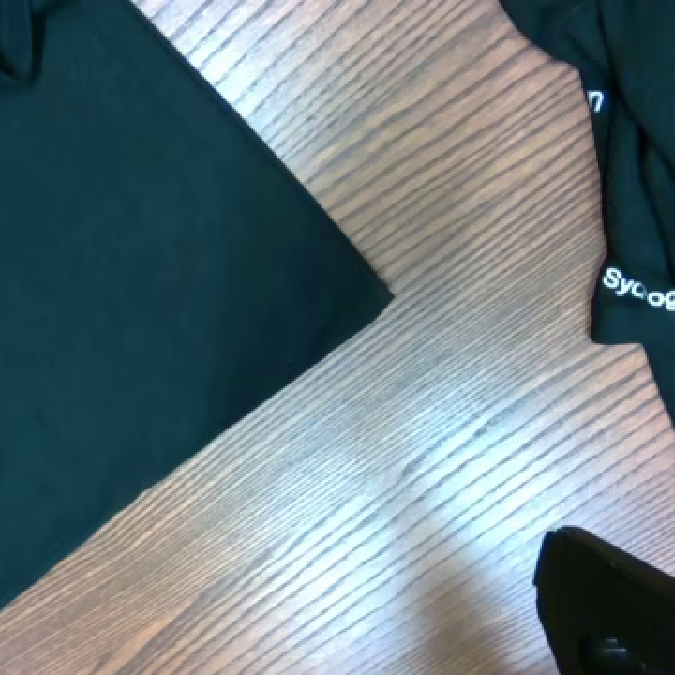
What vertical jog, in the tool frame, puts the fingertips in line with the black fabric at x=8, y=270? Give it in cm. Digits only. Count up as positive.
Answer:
-3.1
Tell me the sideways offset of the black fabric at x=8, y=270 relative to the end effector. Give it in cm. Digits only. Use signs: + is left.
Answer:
+13.0
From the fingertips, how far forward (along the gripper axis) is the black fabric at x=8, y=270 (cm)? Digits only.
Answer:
23.4
